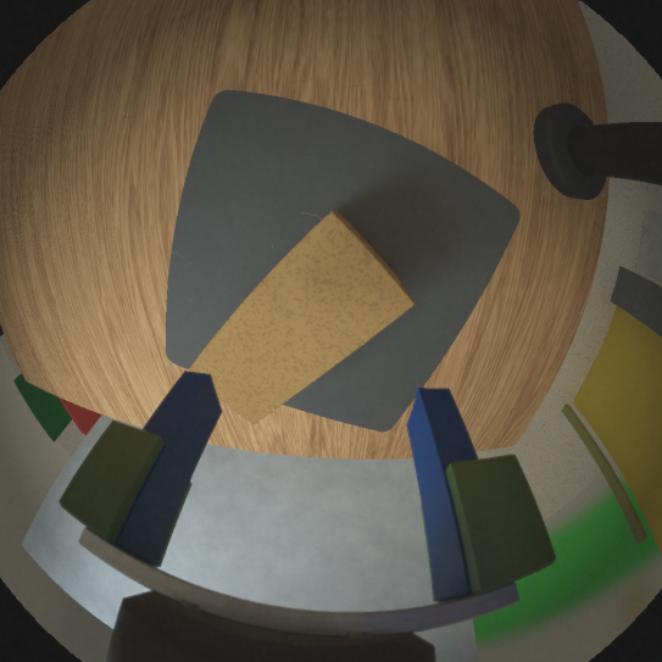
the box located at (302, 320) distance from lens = 0.148 metres
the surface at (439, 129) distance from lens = 0.135 metres
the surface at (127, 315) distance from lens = 0.219 metres
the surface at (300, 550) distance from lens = 0.398 metres
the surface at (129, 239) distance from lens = 0.180 metres
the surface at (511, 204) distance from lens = 0.154 metres
